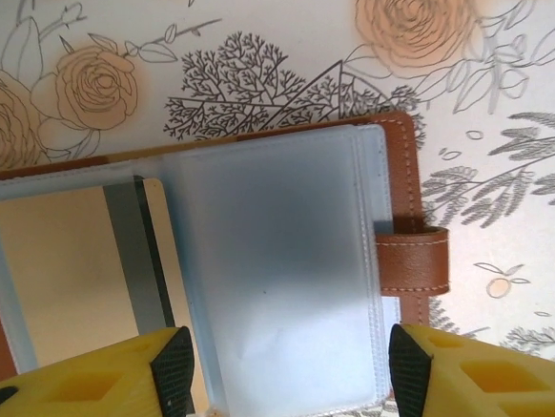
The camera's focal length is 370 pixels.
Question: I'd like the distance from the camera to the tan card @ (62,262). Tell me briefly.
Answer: 12.1 cm from the camera.

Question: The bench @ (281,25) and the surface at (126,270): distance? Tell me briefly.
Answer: Approximately 9.4 cm.

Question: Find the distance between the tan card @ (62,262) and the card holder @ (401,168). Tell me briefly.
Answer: approx 11.5 cm

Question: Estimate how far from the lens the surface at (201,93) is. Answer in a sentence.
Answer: Its depth is about 12.1 cm.

